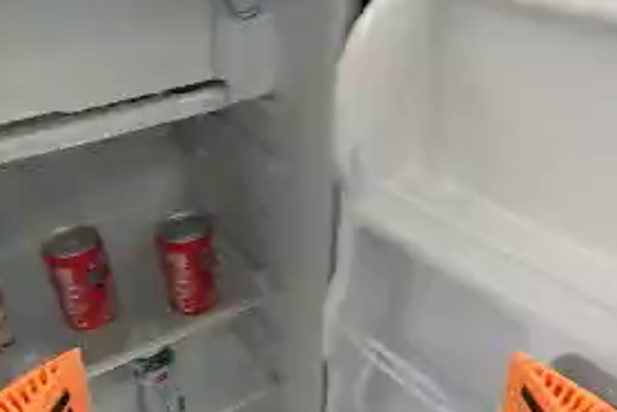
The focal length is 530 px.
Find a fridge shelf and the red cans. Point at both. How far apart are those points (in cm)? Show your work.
Fridge shelf: pixel (134, 310), depth ≈ 61.7 cm
Red cans: pixel (76, 283), depth ≈ 52.6 cm
Offset in the image plane ≈ 4.8 cm
Depth offset = 61.7 - 52.6 = 9.1 cm
Straight-line distance = √(offset in the image plane² + depth offset²) = √(4.8² + 9.1²) = 10.3 cm
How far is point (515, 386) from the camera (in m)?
0.180
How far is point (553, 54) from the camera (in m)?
0.274
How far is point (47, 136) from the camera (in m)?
0.390
